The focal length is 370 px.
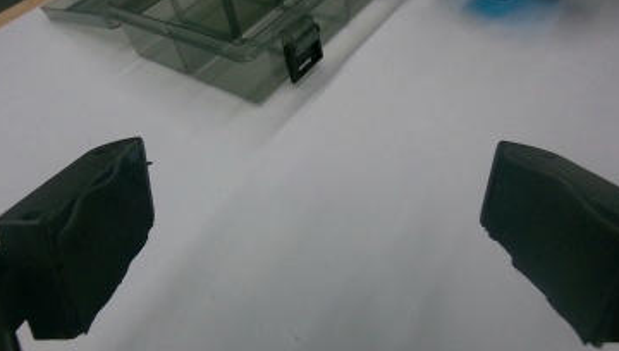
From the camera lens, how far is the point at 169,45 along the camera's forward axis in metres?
0.23

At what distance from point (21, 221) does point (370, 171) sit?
0.472ft

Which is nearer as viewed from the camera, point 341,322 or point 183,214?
point 341,322

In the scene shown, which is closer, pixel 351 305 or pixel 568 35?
pixel 351 305

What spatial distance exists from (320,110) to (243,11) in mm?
107

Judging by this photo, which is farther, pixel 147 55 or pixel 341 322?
pixel 147 55

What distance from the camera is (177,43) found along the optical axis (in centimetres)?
22.5

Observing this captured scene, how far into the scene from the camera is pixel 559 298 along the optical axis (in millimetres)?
77

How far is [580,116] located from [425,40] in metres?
0.10

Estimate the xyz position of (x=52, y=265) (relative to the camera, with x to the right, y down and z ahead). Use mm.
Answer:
(-44, 15, 61)

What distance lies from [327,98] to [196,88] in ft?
0.29

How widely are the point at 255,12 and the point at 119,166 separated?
0.732 feet

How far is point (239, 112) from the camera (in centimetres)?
21.9

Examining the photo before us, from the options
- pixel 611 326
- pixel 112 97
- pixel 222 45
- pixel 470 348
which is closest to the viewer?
pixel 611 326

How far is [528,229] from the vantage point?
82mm

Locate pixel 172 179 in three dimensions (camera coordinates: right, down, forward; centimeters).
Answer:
(-7.2, 0.2, 19.3)

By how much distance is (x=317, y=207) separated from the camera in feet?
0.56

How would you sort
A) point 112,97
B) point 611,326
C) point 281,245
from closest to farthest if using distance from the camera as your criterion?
point 611,326
point 281,245
point 112,97

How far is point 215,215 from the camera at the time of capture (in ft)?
0.57

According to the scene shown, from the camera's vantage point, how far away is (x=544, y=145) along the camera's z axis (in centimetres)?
17.8

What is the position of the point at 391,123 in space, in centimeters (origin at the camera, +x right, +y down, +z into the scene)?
(4.3, -2.8, 19.9)

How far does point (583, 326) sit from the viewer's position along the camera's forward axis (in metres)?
0.07
